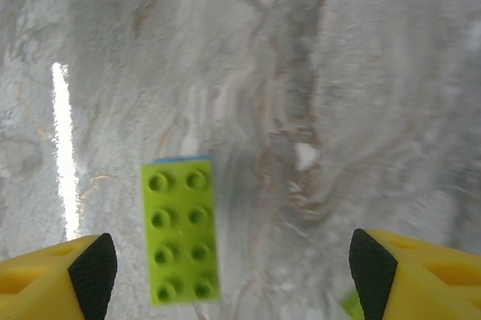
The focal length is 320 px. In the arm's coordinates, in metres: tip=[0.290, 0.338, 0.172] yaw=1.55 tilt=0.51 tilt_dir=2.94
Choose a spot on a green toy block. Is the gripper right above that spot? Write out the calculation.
Green toy block: pixel (180, 257)
Spot straight below the gripper: (220, 212)
Error right in the image ≈ -0.019 m
Error up in the image ≈ -0.019 m
Image right, in the arm's axes = (cos(yaw), sin(yaw)) = (cos(1.55), sin(1.55)) = (0.021, 1.000)
Image up, in the arm's axes = (-sin(yaw), cos(yaw)) = (-1.000, 0.021)
Move = error right × image right + error up × image up = -0.019 × (0.021, 1.000) + (-0.019) × (-1.000, 0.021) = (0.019, -0.019) m
Goal = tip + move = (0.290, 0.338) + (0.019, -0.019) = (0.309, 0.319) m
Length of the move = √(0.019² + (-0.019)²) = 0.027 m
Lined up (within 0.02 m)? 0.027 ≥ 0.02, so no
